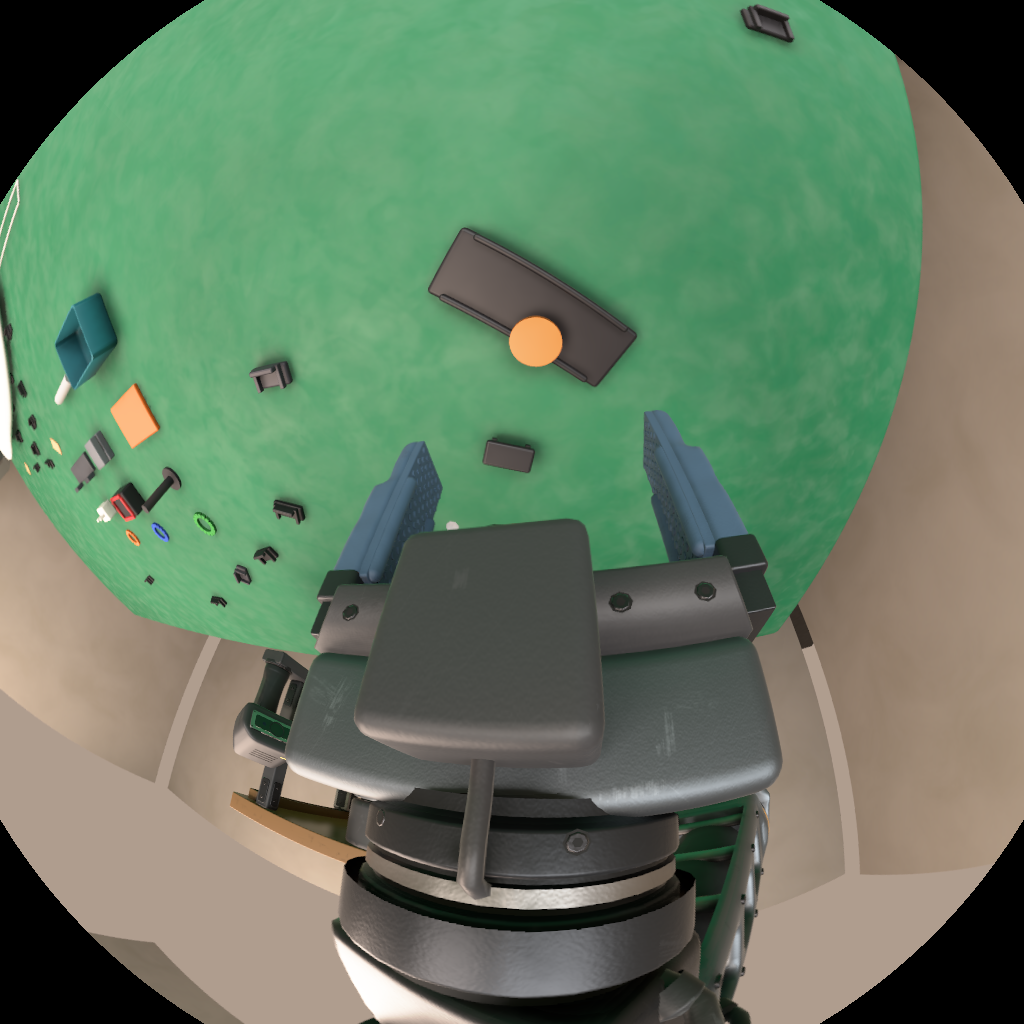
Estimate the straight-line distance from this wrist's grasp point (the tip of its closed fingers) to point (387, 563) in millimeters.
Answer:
80

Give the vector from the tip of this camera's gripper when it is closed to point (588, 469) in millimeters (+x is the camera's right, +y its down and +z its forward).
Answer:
(66, -15, 195)

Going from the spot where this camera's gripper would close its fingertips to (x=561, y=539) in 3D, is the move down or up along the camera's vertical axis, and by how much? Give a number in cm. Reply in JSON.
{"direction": "down", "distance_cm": 3.1}

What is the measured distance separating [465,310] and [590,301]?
0.307 feet

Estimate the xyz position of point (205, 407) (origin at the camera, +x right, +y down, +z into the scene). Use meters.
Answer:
(-0.368, -0.125, 0.309)

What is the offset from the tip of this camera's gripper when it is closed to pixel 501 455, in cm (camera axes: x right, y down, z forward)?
(-2.0, -2.5, 17.0)

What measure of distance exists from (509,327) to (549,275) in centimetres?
5.2

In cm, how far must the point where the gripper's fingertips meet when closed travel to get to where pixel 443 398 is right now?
18.3

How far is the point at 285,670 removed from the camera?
0.459 m

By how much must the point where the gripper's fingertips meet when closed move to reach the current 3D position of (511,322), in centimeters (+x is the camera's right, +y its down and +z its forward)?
(-1.1, -11.8, 9.4)

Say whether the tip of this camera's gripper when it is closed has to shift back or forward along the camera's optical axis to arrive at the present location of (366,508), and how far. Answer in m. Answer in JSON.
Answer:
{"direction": "back", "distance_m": 0.031}

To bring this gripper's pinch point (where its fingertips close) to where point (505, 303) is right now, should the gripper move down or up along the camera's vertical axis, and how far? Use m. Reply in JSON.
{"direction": "up", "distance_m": 0.130}

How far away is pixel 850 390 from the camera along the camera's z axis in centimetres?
24.7

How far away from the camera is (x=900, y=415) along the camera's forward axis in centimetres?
65.7

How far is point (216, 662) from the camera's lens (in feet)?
6.473

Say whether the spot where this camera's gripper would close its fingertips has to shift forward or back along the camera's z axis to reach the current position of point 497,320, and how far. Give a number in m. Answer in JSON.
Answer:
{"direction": "forward", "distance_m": 0.094}

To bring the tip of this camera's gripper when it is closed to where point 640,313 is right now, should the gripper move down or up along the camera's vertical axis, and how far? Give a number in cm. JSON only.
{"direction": "up", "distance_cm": 13.0}

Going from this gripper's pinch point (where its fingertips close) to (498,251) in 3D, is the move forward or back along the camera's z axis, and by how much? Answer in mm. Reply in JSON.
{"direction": "forward", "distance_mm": 53}

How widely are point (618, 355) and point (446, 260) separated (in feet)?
0.501

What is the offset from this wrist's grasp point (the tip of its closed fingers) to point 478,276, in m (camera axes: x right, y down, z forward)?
(-0.035, -0.147, 0.070)
